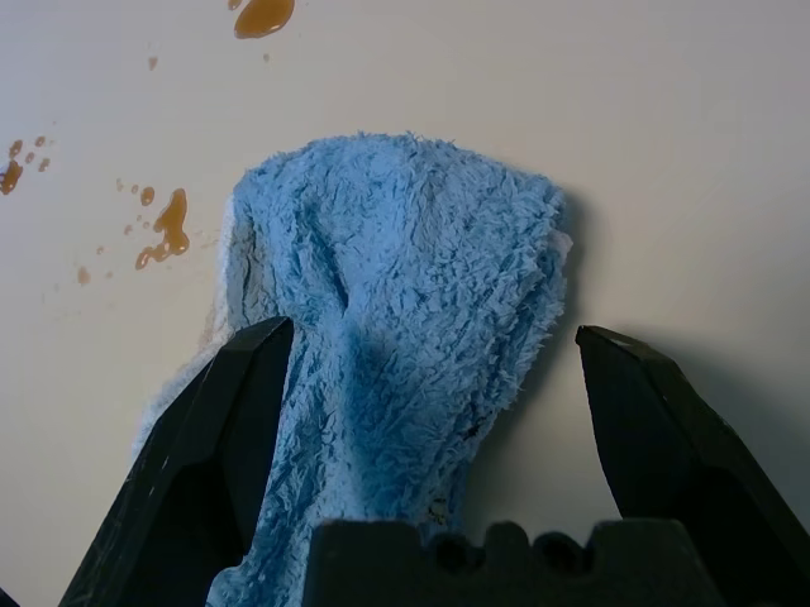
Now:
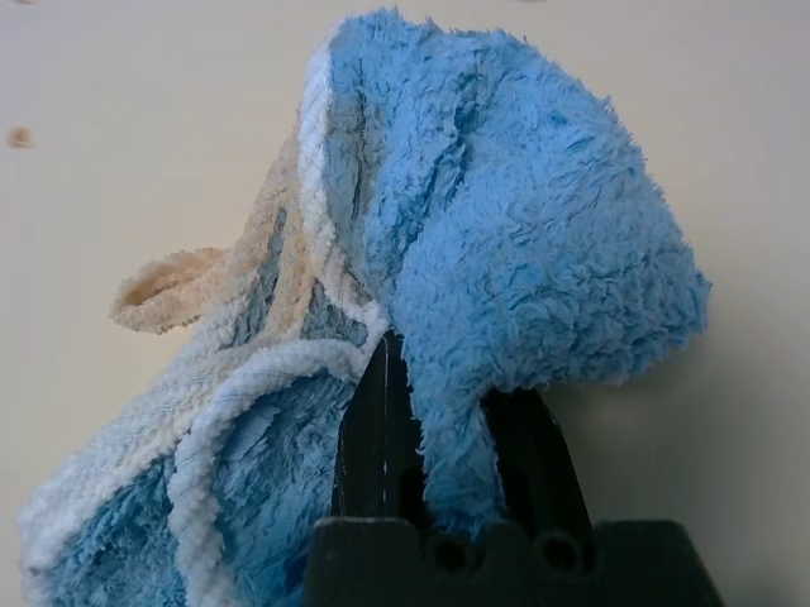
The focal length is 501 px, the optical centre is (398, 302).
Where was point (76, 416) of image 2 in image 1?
[156, 350]
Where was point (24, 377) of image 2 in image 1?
[129, 343]
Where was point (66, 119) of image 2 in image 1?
[121, 204]
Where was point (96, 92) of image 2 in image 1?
[133, 182]
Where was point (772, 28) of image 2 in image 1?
out of view
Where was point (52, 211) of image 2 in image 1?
[124, 254]
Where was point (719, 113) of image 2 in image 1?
[452, 19]
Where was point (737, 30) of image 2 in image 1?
out of view
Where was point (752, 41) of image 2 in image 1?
out of view
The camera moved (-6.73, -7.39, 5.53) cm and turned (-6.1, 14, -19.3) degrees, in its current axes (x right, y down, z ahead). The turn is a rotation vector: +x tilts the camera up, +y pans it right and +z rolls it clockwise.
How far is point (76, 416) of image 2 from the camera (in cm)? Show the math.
Same point in image 1: (156, 350)
Lens distortion: small
Corrected for the turn = (156, 350) rotated by (6.1, -14, 19.3) degrees = (-12, 181)
Parallax in y = 181 − 416 = -235 px
Pixels from centre = 181 − 302 = -121 px
Depth = (focal length × move down − pixels from centre × move ahead) / parallax = (501 × (-7.39) − (-121) × 5.53) / (-235) = (-3702.39 − (-669.13)) / (-235) = -3033.26 / (-235) = 12.9 cm
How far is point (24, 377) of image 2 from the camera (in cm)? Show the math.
Same point in image 1: (129, 343)
Lens distortion: small
Corrected for the turn = (129, 343) rotated by (6.1, -14, 19.3) degrees = (-46, 160)
Parallax in y = 160 − 377 = -217 px
Pixels from centre = 160 − 302 = -142 px
Depth = (focal length × move down − pixels from centre × move ahead) / parallax = (501 × (-7.39) − (-142) × 5.53) / (-217) = (-3702.39 − (-785.26)) / (-217) = -2917.13 / (-217) = 13.4 cm
